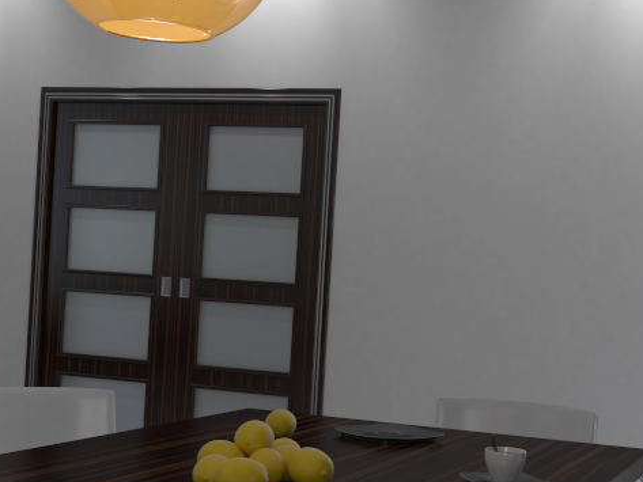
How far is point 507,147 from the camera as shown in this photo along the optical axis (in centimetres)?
560

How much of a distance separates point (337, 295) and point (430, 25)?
138cm

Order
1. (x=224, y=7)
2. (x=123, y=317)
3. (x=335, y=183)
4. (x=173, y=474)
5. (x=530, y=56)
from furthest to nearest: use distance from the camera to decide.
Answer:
(x=123, y=317)
(x=335, y=183)
(x=530, y=56)
(x=173, y=474)
(x=224, y=7)

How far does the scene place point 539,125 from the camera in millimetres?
5540

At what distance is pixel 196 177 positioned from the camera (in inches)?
248

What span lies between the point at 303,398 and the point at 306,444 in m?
3.29

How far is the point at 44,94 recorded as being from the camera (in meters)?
6.69

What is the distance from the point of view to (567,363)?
5434 millimetres

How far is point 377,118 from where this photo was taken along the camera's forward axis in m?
5.88

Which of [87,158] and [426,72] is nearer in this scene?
[426,72]

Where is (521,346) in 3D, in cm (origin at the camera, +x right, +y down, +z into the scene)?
(93, 49, 553)

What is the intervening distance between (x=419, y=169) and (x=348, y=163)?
14.6 inches

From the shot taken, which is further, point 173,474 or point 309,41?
point 309,41

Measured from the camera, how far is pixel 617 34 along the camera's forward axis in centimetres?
540

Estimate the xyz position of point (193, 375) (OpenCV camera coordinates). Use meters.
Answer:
(-0.65, 0.69, 6.27)

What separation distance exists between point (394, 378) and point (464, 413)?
2086 mm

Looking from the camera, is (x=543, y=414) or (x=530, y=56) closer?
(x=543, y=414)

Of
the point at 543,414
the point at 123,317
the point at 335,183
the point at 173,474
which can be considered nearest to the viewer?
the point at 173,474

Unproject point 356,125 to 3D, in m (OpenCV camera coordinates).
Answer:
(0.18, -0.56, 5.92)

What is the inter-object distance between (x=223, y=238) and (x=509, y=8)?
1855mm

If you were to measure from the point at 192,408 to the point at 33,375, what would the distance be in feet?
3.19

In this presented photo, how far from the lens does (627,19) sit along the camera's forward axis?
5.39m

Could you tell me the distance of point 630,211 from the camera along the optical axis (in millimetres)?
5343
